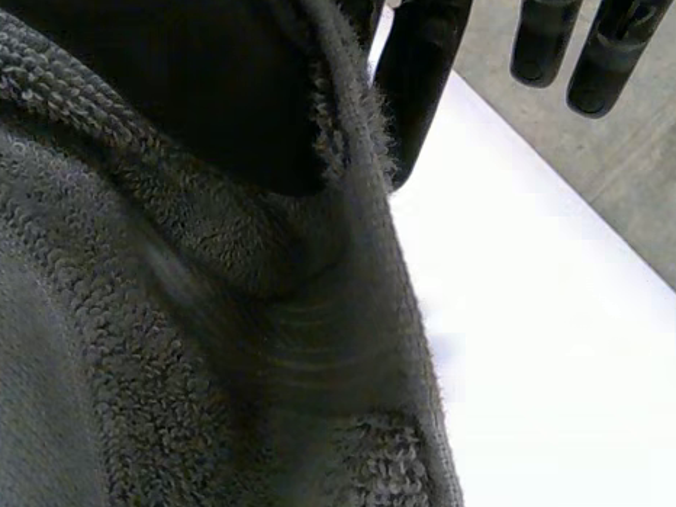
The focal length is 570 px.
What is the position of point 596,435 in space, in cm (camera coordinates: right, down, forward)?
(17.5, 12.3, 38.1)

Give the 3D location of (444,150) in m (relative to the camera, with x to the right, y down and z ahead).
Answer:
(0.105, -0.102, 0.557)

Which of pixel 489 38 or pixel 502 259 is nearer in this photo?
pixel 502 259

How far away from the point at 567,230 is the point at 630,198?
0.351ft

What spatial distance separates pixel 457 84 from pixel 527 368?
419 mm

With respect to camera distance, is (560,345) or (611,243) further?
(611,243)

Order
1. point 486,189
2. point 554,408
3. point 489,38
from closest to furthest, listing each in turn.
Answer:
point 554,408, point 486,189, point 489,38

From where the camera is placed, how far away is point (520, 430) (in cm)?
36.3

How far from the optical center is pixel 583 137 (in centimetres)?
62.8

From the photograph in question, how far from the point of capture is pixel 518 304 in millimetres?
438

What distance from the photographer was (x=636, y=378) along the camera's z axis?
43.4 centimetres

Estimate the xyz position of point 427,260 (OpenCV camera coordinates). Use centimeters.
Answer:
(6.7, 0.5, 42.9)

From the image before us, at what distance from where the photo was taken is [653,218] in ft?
1.91

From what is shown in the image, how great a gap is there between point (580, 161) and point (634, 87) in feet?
0.31

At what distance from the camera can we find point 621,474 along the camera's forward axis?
0.37 meters

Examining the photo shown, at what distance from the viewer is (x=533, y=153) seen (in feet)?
2.13

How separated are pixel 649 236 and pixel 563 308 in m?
0.20

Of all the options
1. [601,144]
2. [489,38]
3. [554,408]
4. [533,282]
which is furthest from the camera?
[489,38]

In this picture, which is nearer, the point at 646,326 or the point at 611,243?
the point at 646,326

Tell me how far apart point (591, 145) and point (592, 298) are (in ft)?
0.72

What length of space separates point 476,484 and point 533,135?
18.36 inches

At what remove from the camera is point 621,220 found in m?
0.60

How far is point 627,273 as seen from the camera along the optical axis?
1.780 feet
